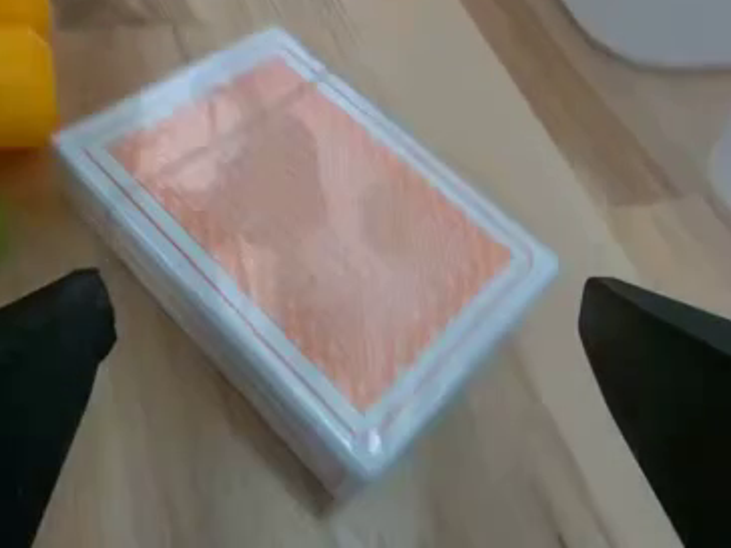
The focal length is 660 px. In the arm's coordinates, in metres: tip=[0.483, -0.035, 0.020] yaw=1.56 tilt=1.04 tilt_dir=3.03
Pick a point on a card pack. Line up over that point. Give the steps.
Card pack: at (302, 276)
Where the gripper would land: (332, 335)
Offset right in the image: about -0.005 m
Offset up in the image: about 0.012 m
Image right, in the arm's axes = (cos(yaw), sin(yaw)) = (cos(1.56), sin(1.56)) = (0.011, 1.000)
Image up, in the arm's axes = (-sin(yaw), cos(yaw)) = (-1.000, 0.011)
Move = offset right * image right + offset up * image up = -0.005 * (0.011, 1.000) + 0.012 * (-1.000, 0.011) = (-0.012, -0.005) m
New position = tip + move = (0.483, -0.035) + (-0.012, -0.005) = (0.471, -0.040) m
Length of the move = sqrt((-0.012)^2 + (-0.005)^2) = 0.013 m
Lined up before moving (within 0.02 m)? 0.013 < 0.02, so yes
